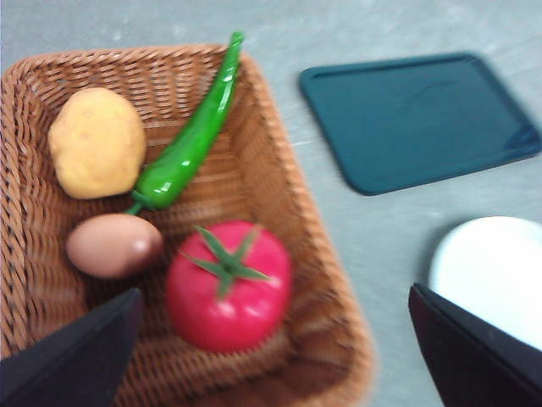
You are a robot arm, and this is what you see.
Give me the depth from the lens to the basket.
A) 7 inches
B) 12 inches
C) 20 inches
B) 12 inches
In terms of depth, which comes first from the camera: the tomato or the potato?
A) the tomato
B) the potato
A) the tomato
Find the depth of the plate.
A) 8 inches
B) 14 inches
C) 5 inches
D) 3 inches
B) 14 inches
